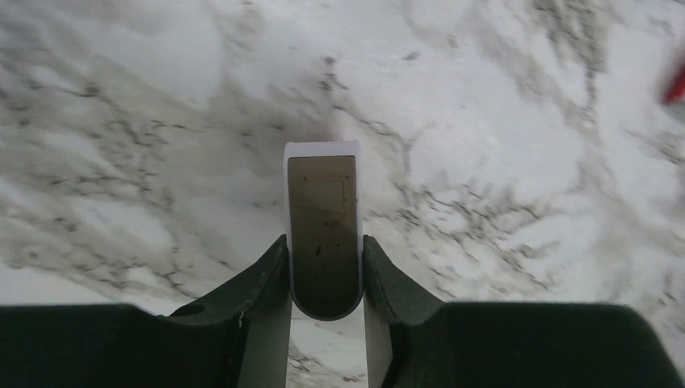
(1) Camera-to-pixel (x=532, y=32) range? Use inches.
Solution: 6.2
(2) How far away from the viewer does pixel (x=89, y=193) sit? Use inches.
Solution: 5.8
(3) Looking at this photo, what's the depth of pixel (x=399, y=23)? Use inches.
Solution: 5.7
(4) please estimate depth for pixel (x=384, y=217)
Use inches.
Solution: 7.1
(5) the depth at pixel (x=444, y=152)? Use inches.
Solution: 6.8
